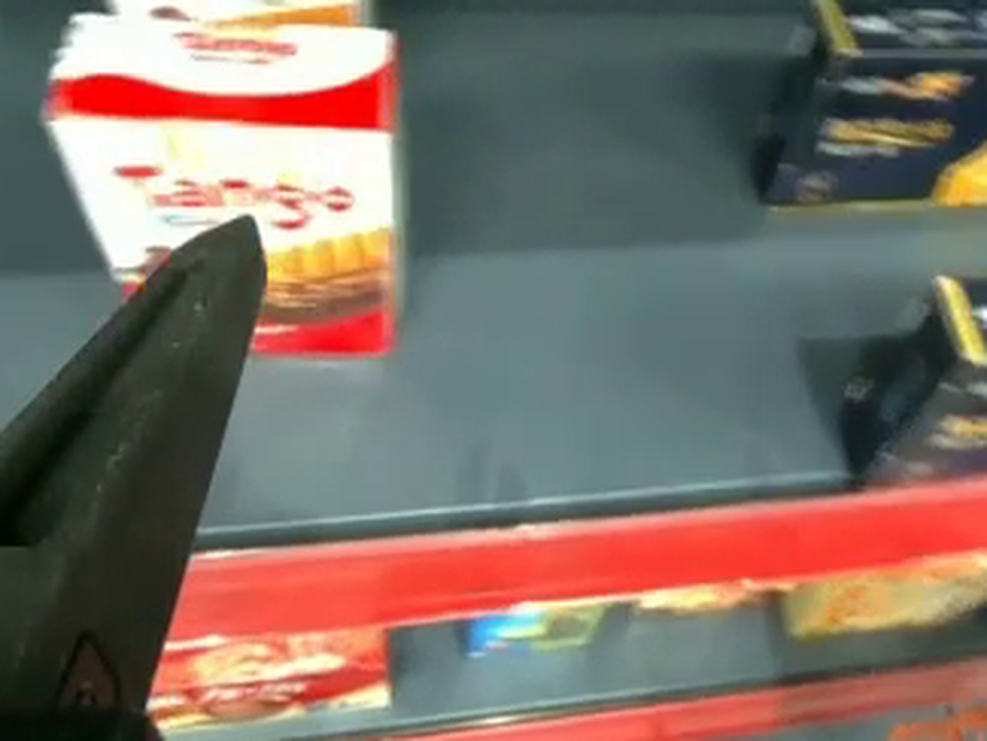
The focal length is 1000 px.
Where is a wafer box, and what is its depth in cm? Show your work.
Position in the image: (223, 126)
Opposite edges: (70, 179), (398, 195)
Span in pixels = √((398 − 70)² + (195 − 179)²) = 328 px
Physical span ≈ 10.6 cm
Distance = focal length × physical span ÷ span in pixels = 1000 × 10.6 ÷ 328 = 32.3 cm
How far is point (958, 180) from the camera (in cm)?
52.6
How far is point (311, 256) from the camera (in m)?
0.370
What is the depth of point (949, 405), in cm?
36.2
